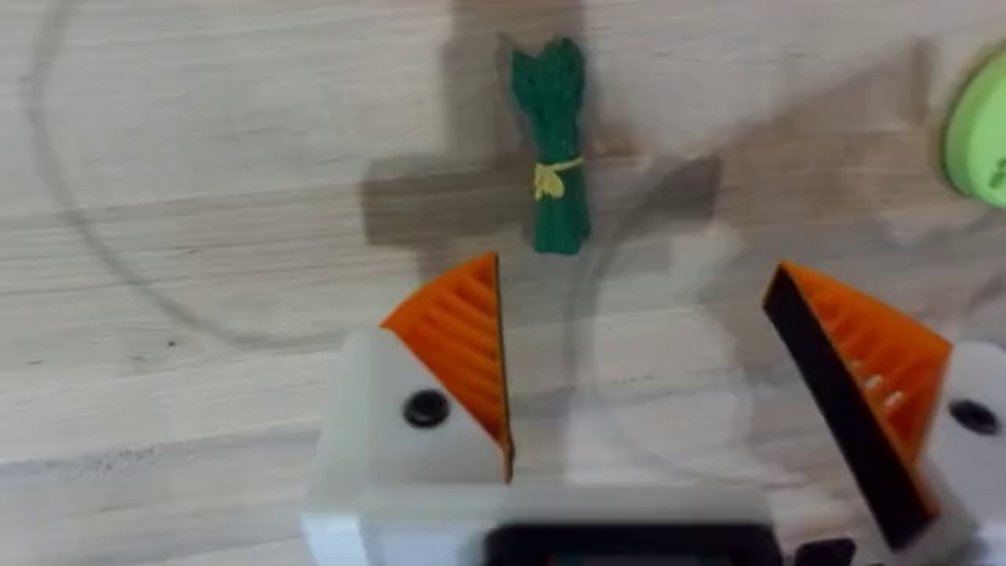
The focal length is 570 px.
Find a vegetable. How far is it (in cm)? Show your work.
Position in the image: (550, 145)
Opposite edges: (547, 43), (553, 252)
Size in the image = √((553 − 547)² + (252 − 43)²) = 209 px
Real size ≈ 9.8 cm
Depth = focal length × real size / size in the image = 570 × 9.8 / 209 = 26.7 cm
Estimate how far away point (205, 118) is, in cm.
26.5
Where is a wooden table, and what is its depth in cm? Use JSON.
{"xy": [206, 236], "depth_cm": 28.1}
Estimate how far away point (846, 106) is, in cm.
30.0
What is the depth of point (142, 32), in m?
0.251
